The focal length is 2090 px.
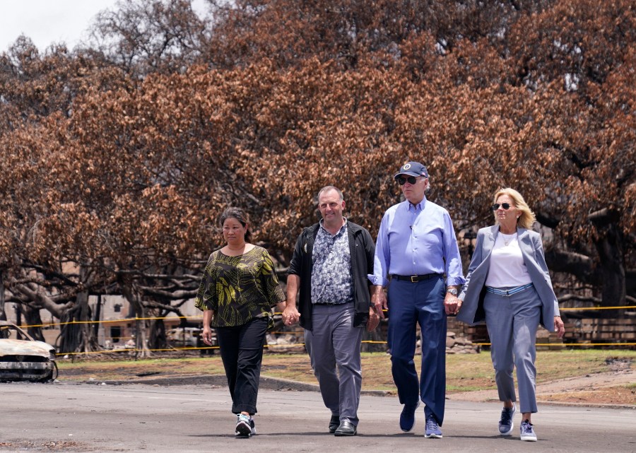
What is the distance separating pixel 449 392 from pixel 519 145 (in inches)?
779

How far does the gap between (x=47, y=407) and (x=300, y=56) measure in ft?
139

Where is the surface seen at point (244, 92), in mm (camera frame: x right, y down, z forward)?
(-1900, -3488, 54219)

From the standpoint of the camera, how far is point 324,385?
16.3 metres

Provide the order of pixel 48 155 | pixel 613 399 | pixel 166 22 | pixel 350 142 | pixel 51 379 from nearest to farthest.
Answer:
1. pixel 613 399
2. pixel 51 379
3. pixel 350 142
4. pixel 48 155
5. pixel 166 22

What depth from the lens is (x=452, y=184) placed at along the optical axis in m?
50.6

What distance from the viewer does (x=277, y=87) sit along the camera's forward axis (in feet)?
179

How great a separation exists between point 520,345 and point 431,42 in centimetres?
4640

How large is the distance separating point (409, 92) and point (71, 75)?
24.8 m

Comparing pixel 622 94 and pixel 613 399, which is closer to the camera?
pixel 613 399

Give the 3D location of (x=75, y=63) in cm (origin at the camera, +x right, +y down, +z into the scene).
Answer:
(-889, -600, 7669)

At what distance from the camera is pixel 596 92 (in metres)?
57.7

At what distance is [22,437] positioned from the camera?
15305 millimetres

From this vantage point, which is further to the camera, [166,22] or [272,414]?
[166,22]

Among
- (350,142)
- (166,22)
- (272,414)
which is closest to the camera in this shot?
(272,414)

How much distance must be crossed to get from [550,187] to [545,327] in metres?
40.4

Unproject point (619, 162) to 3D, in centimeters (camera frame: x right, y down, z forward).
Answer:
(790, -168, 5469)

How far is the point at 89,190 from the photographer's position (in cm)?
5791

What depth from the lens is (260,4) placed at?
73.1 meters

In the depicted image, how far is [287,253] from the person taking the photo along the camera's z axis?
58.3 m

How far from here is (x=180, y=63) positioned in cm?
7394

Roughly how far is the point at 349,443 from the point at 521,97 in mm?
41096
